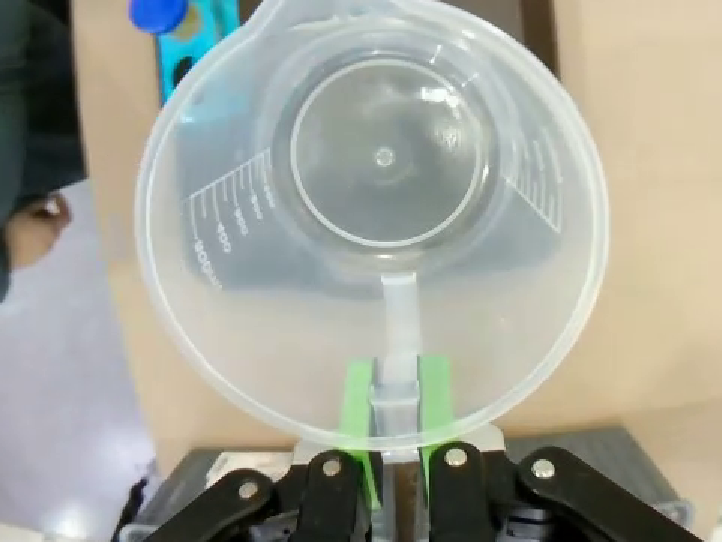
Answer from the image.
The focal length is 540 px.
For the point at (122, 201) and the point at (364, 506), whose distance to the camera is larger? The point at (122, 201)
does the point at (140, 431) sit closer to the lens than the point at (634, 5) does No
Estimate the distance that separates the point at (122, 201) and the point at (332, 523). Approx. 16 inches
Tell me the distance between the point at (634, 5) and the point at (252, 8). Approx. 12 inches
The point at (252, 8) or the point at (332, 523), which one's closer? The point at (332, 523)
